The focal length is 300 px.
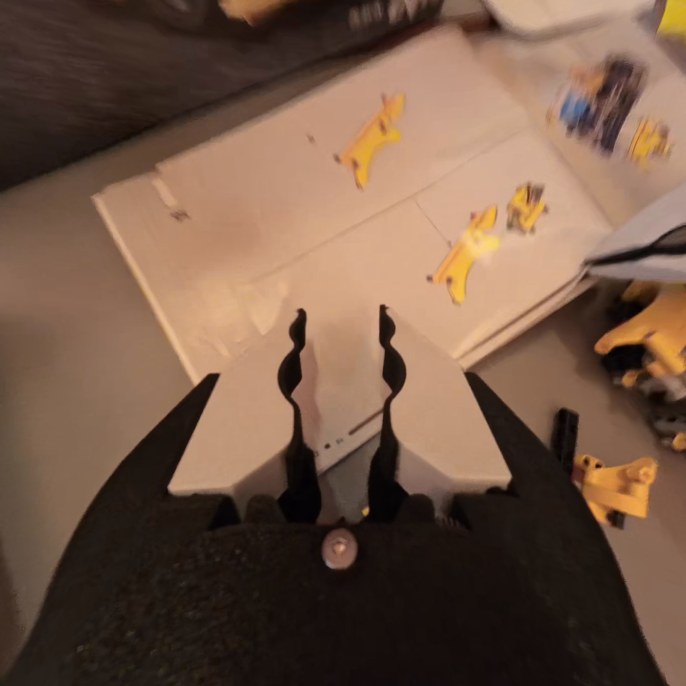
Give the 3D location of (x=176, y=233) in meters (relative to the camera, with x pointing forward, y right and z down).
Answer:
(0.174, -0.096, -0.063)

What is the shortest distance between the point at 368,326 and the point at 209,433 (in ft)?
0.394

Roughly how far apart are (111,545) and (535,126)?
314mm

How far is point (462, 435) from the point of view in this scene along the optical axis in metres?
0.074

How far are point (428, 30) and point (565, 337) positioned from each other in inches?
10.77

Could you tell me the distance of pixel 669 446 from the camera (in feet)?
0.652

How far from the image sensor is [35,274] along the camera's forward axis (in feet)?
0.522

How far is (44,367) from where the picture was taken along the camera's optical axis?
0.151m

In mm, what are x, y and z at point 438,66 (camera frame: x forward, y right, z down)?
(208, 67, -194)

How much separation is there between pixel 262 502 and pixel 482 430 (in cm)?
5.3

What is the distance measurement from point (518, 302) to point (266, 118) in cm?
20.4

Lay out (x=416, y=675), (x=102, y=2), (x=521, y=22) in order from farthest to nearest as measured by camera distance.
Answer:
(x=521, y=22) > (x=102, y=2) > (x=416, y=675)

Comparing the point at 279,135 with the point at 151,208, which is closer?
the point at 151,208

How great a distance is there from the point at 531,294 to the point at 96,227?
257 mm

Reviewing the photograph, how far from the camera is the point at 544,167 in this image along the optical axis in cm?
20.4

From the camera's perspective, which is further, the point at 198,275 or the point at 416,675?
the point at 198,275

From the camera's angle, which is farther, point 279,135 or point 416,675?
point 279,135

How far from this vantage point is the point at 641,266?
14.4cm

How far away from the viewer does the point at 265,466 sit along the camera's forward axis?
6.7 cm

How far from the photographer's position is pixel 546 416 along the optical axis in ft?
0.624

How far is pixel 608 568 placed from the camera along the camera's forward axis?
0.051 m

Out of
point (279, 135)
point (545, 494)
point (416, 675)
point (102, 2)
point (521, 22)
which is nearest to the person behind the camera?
point (416, 675)

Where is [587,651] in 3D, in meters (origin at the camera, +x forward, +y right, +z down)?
(0.040, 0.032, 0.041)
